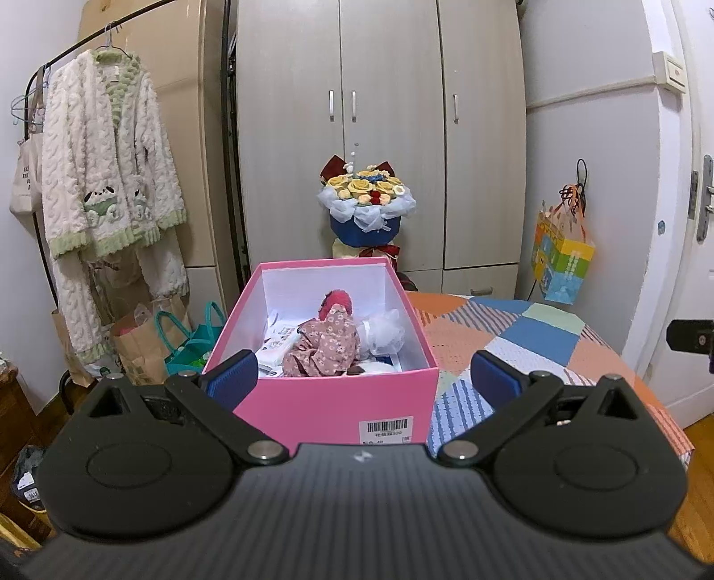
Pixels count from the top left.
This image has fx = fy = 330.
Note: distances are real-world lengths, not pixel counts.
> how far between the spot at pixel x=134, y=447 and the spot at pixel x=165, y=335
It comes to 114.6 centimetres.
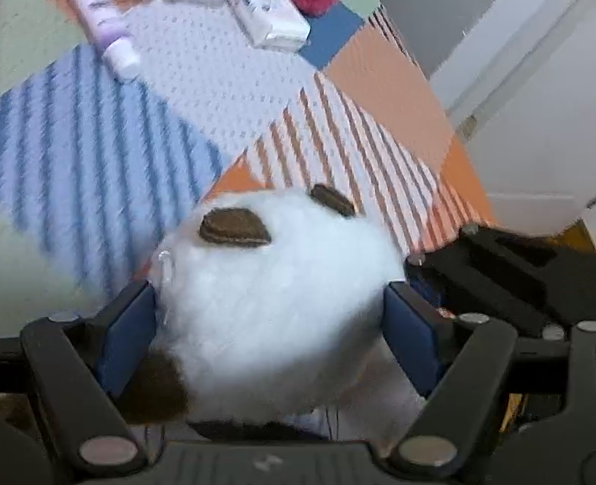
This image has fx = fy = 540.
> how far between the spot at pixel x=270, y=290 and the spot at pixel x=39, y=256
It comes to 13.2 centimetres.
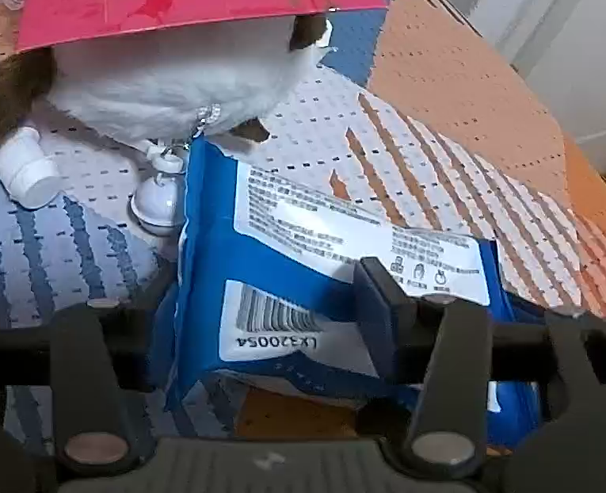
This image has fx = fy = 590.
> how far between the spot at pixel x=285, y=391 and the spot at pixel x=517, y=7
It comes to 65.8 centimetres.
